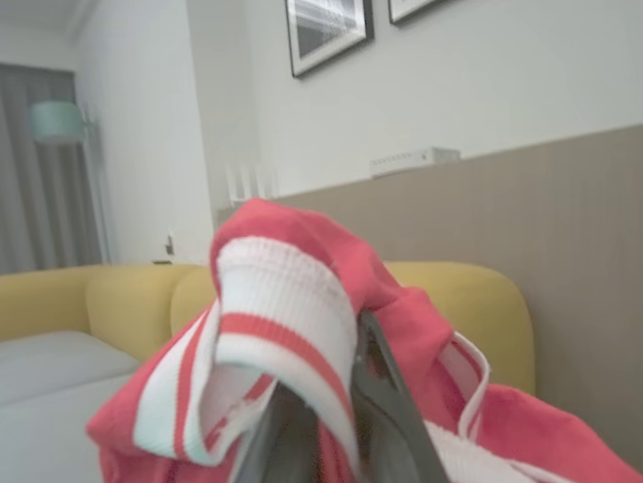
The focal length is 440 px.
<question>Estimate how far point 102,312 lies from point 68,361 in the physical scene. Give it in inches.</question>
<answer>Approx. 21.6 inches.</answer>
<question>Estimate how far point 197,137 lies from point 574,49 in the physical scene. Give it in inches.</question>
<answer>Approx. 55.3 inches.</answer>
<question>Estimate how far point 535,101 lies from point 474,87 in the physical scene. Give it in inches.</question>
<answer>Approx. 7.2 inches.</answer>
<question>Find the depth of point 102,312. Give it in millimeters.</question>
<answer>Approx. 2167 millimeters.</answer>
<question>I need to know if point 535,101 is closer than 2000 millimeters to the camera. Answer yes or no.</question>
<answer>Yes.</answer>
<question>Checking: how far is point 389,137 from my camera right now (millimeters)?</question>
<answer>Approx. 1473 millimeters.</answer>
